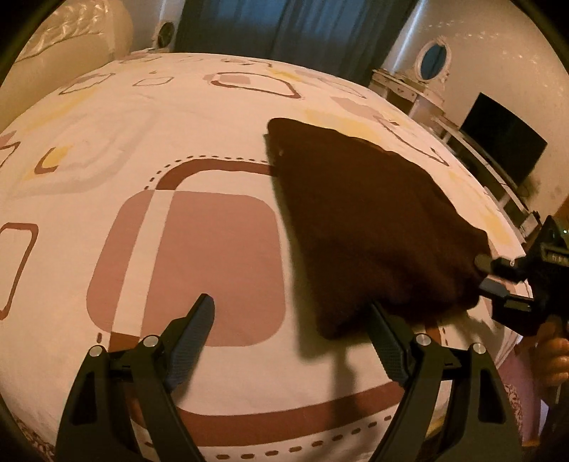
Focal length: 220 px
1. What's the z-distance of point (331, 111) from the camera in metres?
0.447 m.
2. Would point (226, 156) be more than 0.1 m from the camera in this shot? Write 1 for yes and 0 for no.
1
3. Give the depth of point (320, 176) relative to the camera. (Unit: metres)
0.176 m.
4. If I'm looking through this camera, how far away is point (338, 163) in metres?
0.195 m.
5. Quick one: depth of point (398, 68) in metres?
2.039 m.
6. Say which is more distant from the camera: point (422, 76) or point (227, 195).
Point (422, 76).
